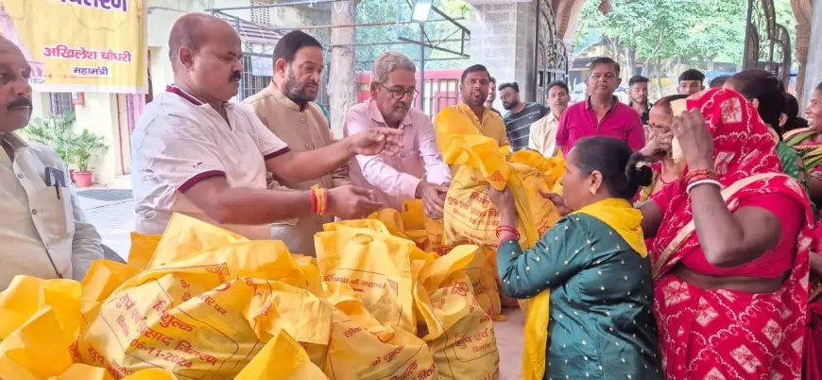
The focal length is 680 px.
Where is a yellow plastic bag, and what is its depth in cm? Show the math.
Pixel: (472, 269)
Endpoints: (384, 209), (504, 317)
Size in the image = sqrt((504 - 384)**2 + (317 - 209)**2) = 161 px
Physical size ~ 54.8 cm
Depth = focal length * physical size / size in the image = 680 * 54.8 / 161 = 231.5 cm
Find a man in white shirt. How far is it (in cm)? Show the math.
Pixel: (230, 147)
Endpoints: (148, 104), (364, 215)
Size in the image = sqrt((364 - 148)**2 + (215 - 104)**2) = 243 px
Physical size ~ 70.3 cm
Depth = focal length * physical size / size in the image = 680 * 70.3 / 243 = 196.7 cm
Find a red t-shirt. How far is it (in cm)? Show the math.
Pixel: (607, 127)
Endpoints: (559, 125), (642, 125)
Size in the image = 642 - 559 = 83 px
Physical size ~ 48.8 cm
Depth = focal length * physical size / size in the image = 680 * 48.8 / 83 = 399.8 cm
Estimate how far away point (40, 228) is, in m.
1.81
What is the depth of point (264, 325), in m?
1.39
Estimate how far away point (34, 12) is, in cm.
280.2
